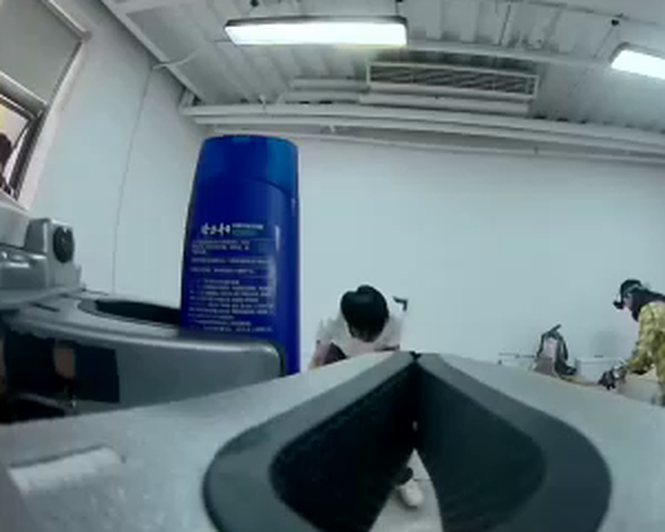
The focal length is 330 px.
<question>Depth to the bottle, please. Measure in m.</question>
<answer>around 0.15 meters</answer>
